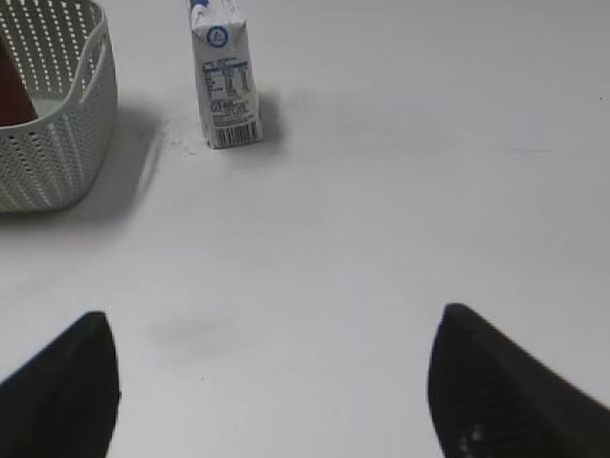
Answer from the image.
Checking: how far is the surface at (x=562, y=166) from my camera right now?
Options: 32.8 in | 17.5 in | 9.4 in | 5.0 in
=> 17.5 in
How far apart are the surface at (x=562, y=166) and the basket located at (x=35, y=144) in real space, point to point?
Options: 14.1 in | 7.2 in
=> 14.1 in
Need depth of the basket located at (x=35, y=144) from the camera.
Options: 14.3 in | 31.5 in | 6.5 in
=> 14.3 in
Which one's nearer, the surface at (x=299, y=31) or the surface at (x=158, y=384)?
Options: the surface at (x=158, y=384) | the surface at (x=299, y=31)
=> the surface at (x=158, y=384)
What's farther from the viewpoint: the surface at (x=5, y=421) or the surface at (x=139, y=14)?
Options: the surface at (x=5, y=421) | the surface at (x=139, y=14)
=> the surface at (x=139, y=14)
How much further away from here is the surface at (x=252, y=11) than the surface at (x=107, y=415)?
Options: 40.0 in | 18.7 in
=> 18.7 in
